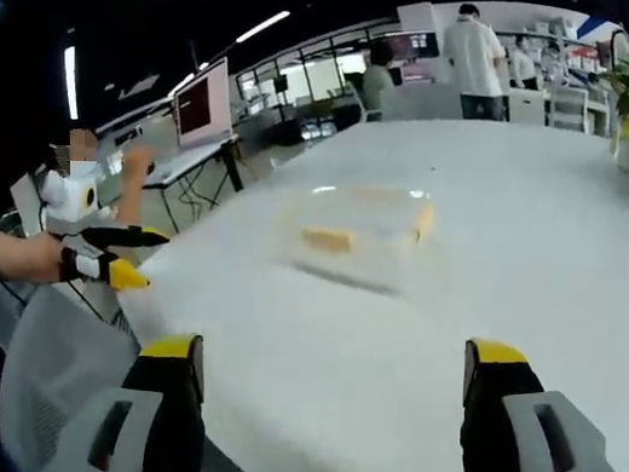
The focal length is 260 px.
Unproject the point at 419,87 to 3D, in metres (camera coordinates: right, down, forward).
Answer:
(0.583, -0.839, 1.188)

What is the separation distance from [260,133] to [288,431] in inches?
213.55

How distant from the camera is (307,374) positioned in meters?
0.214

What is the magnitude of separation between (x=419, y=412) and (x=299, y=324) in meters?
0.155

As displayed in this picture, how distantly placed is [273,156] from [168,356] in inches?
186.20

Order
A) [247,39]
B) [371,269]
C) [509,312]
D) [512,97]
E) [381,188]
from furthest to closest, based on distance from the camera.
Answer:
[247,39]
[512,97]
[381,188]
[371,269]
[509,312]

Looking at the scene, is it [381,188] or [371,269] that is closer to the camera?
[371,269]

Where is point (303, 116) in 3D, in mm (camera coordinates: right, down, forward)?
(-260, -2480, 4942)

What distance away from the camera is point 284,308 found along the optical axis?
0.295m

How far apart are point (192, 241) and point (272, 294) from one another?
1.001ft

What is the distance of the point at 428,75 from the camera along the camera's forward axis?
287.9cm

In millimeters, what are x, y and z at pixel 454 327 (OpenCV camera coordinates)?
(132, 89, 208)

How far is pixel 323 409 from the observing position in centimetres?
18.0

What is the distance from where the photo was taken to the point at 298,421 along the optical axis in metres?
0.175

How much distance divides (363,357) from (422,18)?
537.1 cm

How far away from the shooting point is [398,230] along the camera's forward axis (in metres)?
0.363

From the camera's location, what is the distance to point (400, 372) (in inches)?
7.50

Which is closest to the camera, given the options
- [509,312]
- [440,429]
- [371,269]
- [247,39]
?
[440,429]

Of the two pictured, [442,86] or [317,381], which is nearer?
[317,381]

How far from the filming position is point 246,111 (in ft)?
16.953

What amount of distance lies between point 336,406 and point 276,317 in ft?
0.430

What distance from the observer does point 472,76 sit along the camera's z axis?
1.862 m

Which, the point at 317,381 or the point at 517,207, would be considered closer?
the point at 317,381
